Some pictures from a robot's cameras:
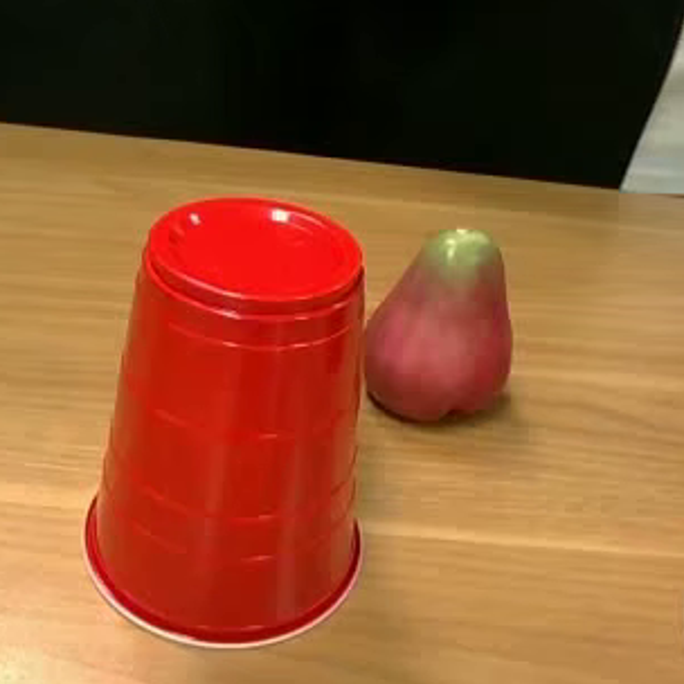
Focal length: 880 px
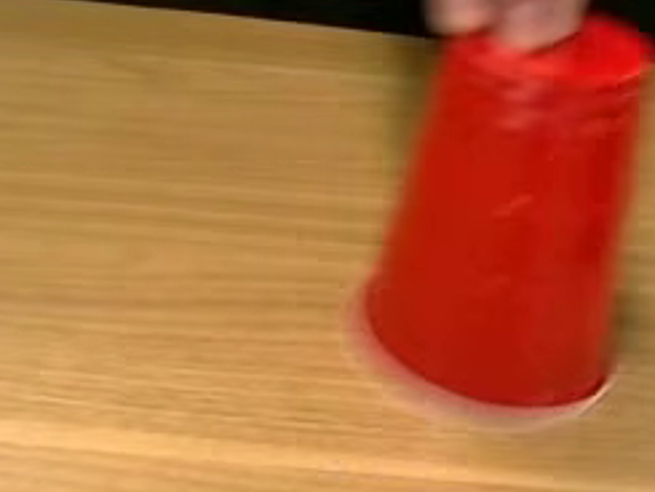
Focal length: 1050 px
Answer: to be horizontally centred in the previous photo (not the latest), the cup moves right.
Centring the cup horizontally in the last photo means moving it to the left.
